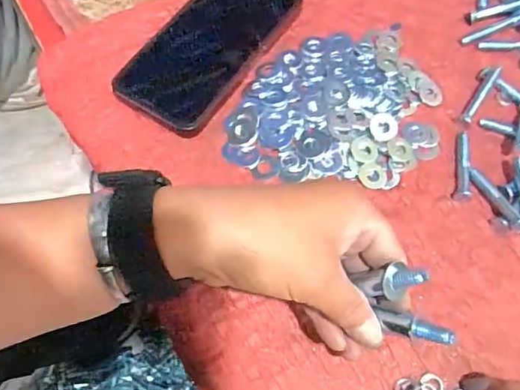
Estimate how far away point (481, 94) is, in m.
0.38
